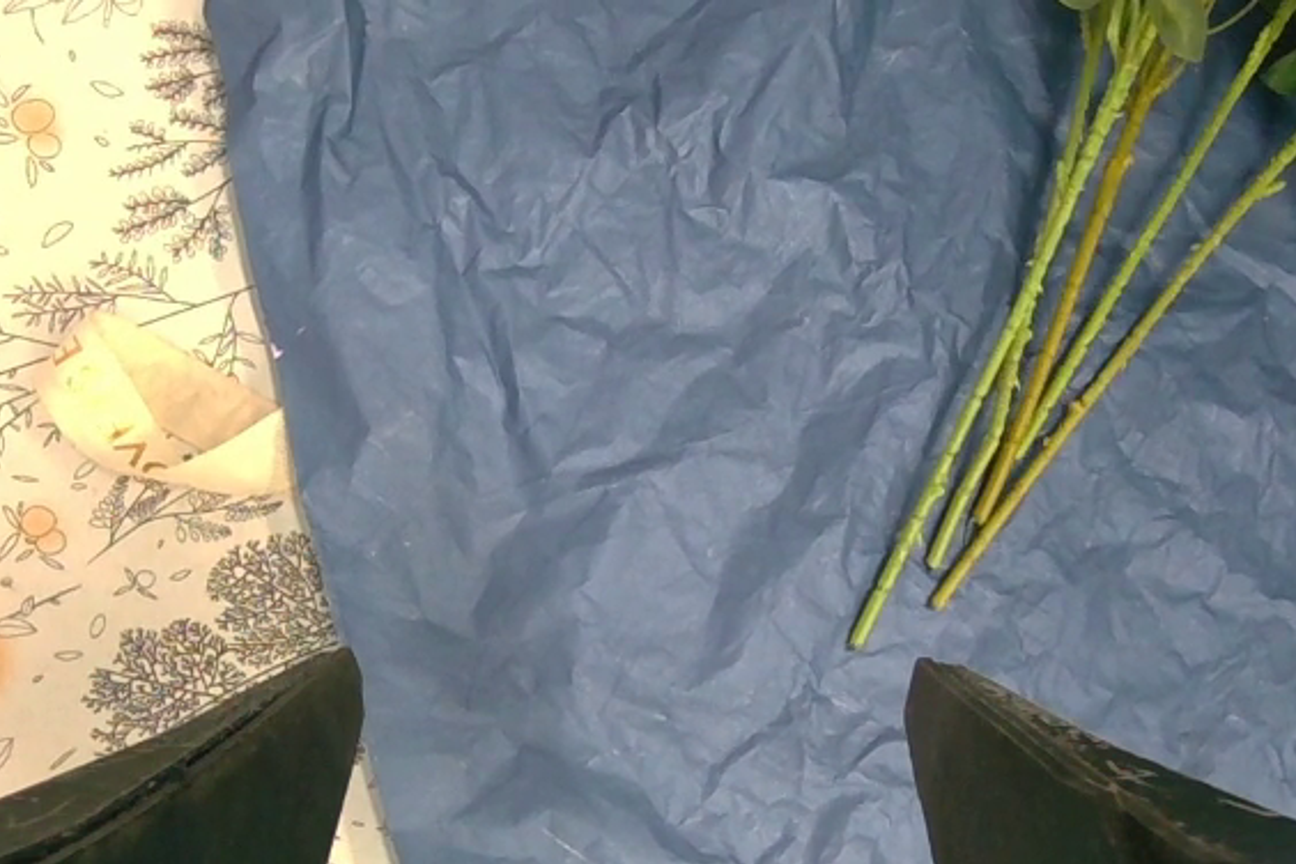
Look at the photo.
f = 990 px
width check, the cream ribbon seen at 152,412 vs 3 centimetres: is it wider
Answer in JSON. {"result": true}
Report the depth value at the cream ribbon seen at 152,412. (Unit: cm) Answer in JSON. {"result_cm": 30.7}
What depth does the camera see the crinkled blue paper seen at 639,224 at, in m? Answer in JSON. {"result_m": 0.339}
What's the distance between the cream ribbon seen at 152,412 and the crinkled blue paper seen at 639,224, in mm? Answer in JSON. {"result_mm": 170}
